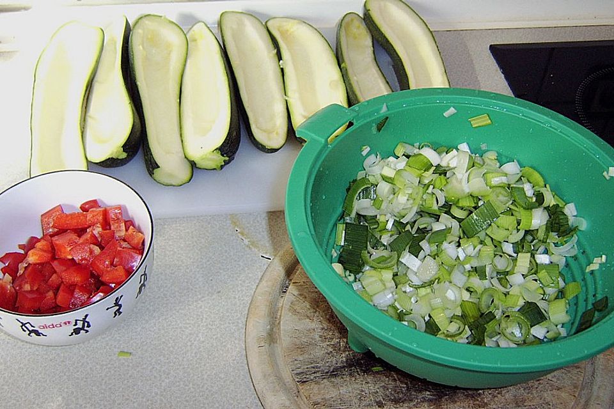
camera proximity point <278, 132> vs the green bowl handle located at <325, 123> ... the green bowl handle located at <325, 123>
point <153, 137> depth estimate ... 905 millimetres
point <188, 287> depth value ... 839 millimetres
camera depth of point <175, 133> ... 915 millimetres
